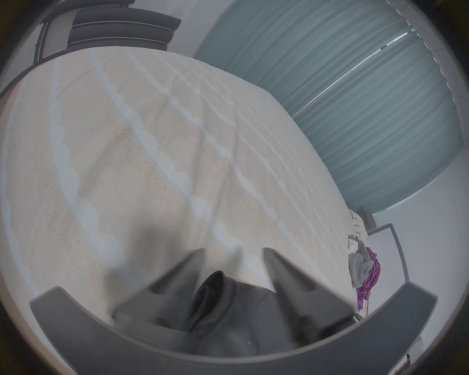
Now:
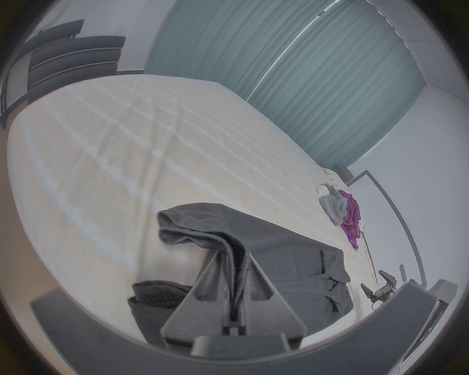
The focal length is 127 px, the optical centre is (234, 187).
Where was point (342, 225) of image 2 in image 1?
[359, 287]
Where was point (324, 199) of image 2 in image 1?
[353, 258]
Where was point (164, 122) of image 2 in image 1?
[216, 137]
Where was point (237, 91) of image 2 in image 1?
[284, 105]
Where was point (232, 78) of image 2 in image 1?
[282, 90]
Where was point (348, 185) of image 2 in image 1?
[369, 234]
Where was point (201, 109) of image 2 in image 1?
[259, 123]
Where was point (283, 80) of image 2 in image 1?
[334, 107]
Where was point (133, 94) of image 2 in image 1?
[177, 77]
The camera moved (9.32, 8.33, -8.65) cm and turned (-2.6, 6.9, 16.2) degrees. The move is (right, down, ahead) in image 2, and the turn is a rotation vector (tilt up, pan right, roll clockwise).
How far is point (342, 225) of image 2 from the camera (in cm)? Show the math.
In image 1: (359, 287)
Lens distortion: too large to triangulate
Estimated depth ≈ 55.6 cm
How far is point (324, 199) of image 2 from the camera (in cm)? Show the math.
In image 1: (353, 258)
Lens distortion: too large to triangulate
Estimated depth ≈ 52.8 cm
